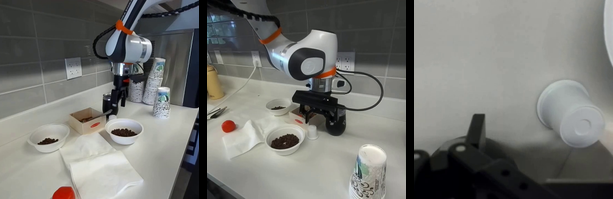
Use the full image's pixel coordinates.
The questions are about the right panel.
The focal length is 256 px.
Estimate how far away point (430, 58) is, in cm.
21.0
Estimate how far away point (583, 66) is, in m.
0.227
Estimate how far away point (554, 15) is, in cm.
20.8
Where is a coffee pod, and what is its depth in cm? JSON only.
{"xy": [572, 114], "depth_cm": 19.0}
